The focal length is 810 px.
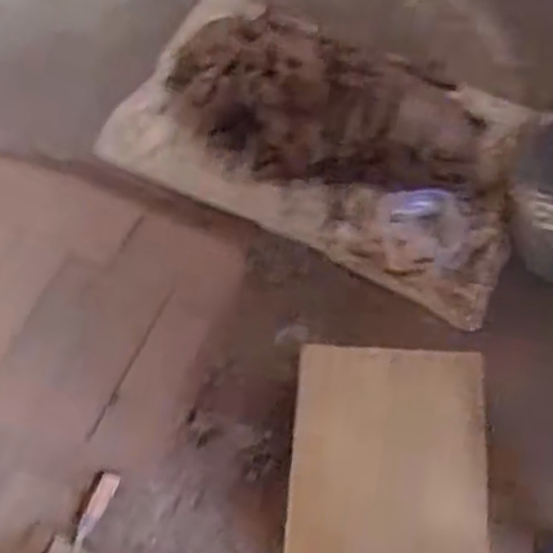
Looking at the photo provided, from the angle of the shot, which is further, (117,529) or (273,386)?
(273,386)

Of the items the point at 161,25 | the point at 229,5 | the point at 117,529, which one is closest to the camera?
the point at 117,529

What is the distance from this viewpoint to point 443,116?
1612 mm

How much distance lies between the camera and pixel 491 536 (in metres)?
1.360

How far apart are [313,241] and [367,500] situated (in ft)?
1.771

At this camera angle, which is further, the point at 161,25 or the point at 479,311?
the point at 161,25

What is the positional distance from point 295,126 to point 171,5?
675 millimetres

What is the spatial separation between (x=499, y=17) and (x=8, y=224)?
1244 mm

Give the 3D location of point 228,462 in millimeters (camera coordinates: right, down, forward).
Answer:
(-86, 331, 1438)

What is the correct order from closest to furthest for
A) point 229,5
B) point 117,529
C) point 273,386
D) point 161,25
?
point 117,529
point 273,386
point 229,5
point 161,25

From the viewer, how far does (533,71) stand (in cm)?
203.0

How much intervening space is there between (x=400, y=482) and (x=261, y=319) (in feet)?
1.341

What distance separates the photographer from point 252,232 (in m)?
1.629

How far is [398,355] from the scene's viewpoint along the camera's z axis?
1345 mm

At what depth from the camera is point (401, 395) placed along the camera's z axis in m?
1.358

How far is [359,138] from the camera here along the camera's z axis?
1562 mm

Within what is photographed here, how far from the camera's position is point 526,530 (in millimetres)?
1369

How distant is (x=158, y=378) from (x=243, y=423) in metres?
0.178

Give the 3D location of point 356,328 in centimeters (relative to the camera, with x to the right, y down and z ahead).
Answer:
(15.5, 10.1, 156.4)

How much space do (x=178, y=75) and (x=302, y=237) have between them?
41.8cm

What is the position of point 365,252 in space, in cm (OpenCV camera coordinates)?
(17.7, -4.7, 160.4)

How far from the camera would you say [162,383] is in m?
1.493

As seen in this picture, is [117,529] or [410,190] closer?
[117,529]
